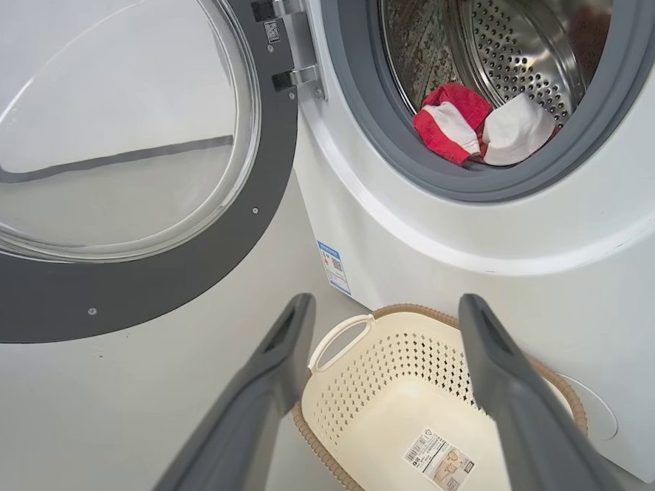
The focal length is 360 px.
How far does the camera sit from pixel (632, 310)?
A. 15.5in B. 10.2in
B. 10.2in
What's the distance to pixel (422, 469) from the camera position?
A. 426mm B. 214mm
A. 426mm
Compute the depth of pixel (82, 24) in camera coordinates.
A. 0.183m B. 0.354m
B. 0.354m
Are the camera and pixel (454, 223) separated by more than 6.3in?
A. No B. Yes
B. Yes
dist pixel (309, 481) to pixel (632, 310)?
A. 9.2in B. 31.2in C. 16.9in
C. 16.9in
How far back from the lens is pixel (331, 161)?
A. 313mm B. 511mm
B. 511mm
